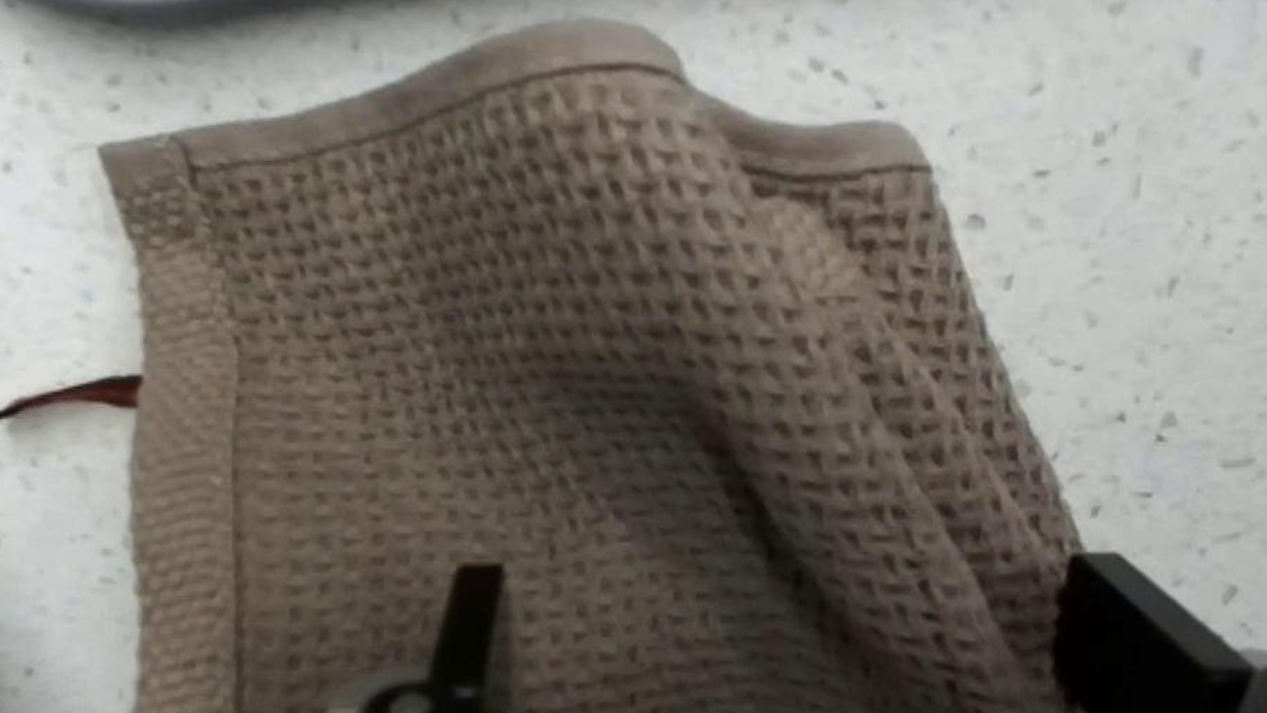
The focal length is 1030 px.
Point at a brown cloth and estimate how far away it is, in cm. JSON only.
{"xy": [571, 342], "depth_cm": 15.7}
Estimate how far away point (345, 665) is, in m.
0.168
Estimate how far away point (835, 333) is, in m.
0.142
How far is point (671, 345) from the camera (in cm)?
14.6
